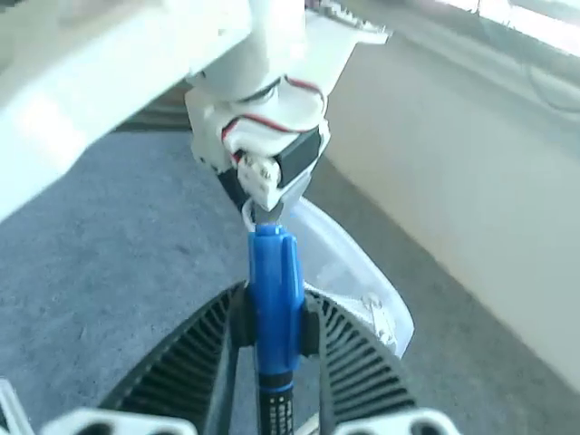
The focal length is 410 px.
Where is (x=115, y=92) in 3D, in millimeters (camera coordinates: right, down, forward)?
(-55, -37, 121)

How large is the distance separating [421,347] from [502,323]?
14.2cm

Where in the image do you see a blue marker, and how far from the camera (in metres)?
(274, 257), 0.121 metres

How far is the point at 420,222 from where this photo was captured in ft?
1.991

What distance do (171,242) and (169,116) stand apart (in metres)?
0.309

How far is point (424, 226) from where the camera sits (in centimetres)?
60.2

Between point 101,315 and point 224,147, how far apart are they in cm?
26.3

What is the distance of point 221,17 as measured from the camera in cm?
13.5

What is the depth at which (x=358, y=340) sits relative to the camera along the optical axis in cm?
10.2

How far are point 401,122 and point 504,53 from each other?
19.0 cm

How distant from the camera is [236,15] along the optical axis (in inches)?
5.42

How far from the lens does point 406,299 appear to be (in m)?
0.509

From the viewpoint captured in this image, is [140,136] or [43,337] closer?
[43,337]

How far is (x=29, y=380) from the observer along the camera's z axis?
0.313 metres

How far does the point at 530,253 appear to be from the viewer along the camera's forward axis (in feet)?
1.584

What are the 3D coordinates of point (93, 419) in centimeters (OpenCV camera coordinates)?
(-3.5, 3.4, 6.9)

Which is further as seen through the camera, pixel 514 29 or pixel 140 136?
pixel 140 136

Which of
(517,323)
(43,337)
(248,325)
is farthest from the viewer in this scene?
(517,323)
